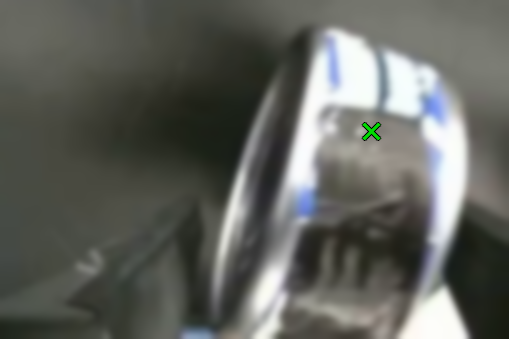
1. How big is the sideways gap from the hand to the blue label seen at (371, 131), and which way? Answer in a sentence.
The horizontal offset in the image from the tool tip to the blue label seen at (371, 131) is 0.6 cm right.
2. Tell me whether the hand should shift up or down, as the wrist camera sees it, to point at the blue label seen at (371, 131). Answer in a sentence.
To aim directly at the blue label seen at (371, 131), the end effector must shift, in its own camera frame, up.
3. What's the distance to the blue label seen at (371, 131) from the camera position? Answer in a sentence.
The picture puts the blue label seen at (371, 131) at a depth of 8.6 cm.
